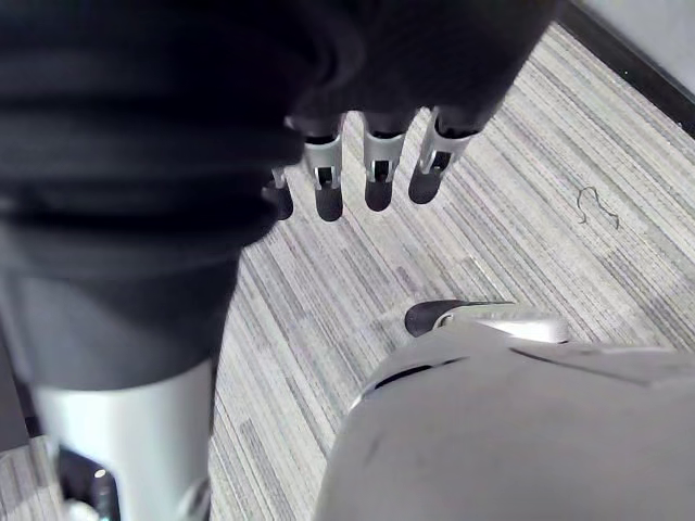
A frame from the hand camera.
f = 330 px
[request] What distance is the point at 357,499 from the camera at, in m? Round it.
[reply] 0.13 meters
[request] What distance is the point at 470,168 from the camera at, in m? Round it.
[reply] 0.63 meters
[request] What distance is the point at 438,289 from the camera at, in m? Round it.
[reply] 0.61 meters
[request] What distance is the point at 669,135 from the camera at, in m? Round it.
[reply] 0.54 meters
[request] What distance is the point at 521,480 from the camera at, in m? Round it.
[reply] 0.12 meters
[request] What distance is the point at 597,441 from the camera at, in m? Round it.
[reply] 0.12 meters
